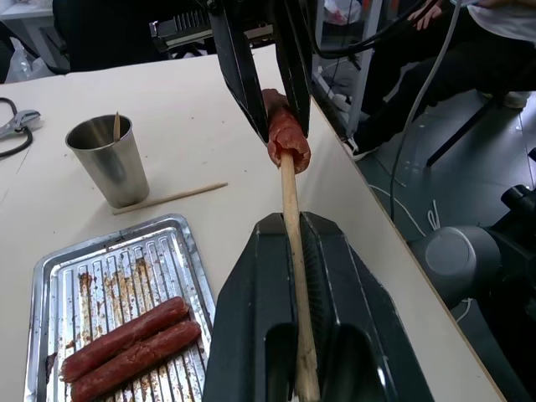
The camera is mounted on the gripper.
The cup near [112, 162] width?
~0.050 m
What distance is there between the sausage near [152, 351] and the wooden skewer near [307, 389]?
~0.189 m
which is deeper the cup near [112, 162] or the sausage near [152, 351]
The cup
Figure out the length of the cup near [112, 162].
~0.095 m
